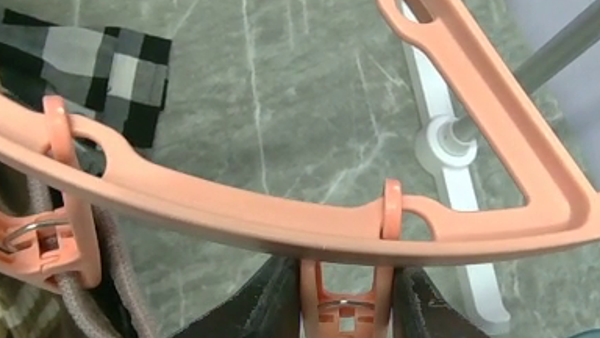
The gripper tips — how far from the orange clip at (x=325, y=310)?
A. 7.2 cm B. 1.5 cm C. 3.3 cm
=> B
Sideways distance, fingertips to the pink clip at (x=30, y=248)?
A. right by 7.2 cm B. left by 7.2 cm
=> B
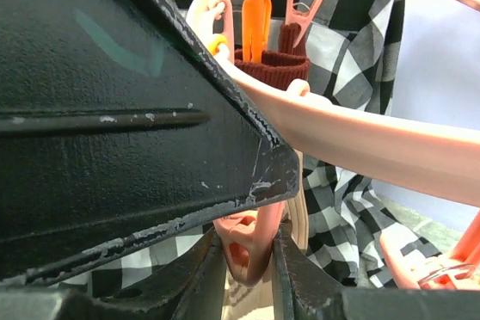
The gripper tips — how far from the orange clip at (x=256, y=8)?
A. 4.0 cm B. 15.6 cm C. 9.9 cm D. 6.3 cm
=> B
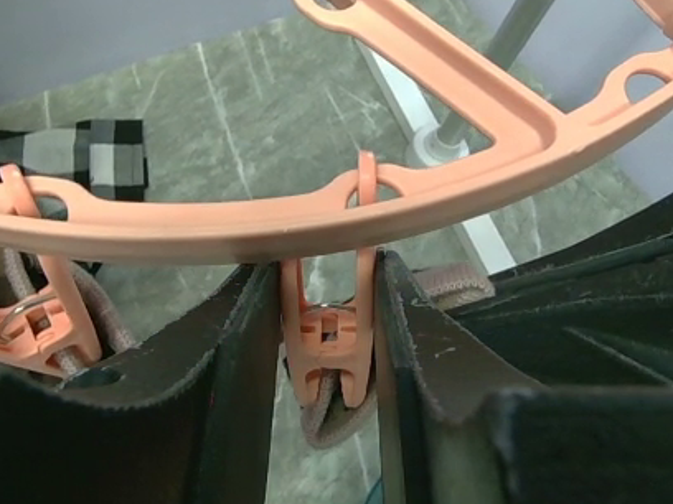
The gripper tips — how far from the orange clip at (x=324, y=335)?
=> 1.6 cm
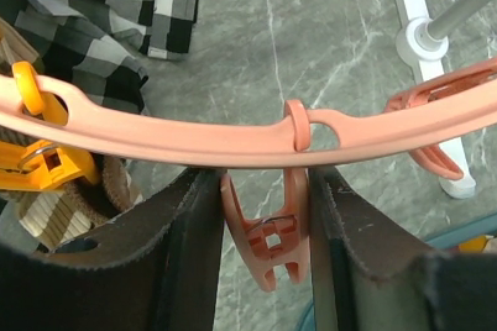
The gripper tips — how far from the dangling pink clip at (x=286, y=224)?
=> 2.0 cm
